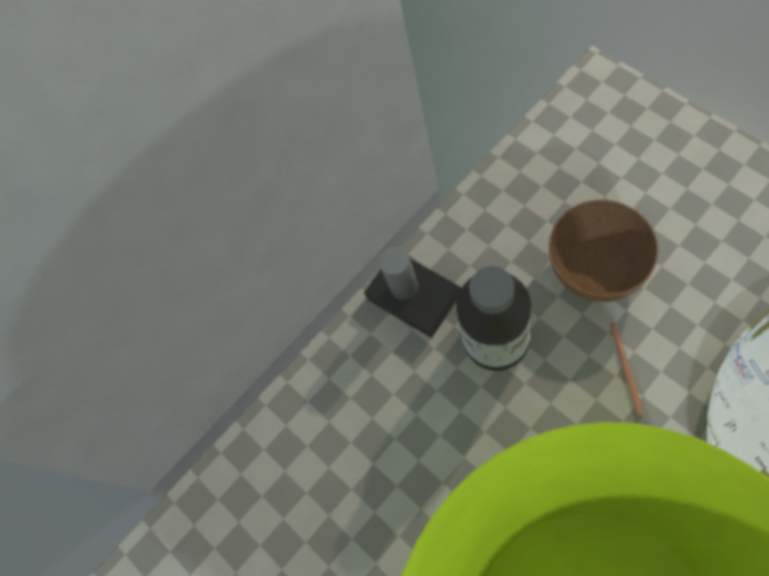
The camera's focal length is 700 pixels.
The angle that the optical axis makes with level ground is 66°.
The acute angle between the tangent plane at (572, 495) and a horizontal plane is 78°.
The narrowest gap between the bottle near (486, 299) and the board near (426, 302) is 0.02 m.
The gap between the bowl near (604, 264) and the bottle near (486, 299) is 0.04 m.
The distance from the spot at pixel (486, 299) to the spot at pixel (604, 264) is 0.16 m.
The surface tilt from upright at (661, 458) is 9°.
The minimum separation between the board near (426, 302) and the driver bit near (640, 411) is 0.12 m.
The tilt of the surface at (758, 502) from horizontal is 82°.
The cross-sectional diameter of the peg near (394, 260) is 0.02 m.
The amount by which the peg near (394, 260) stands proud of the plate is 0.05 m.
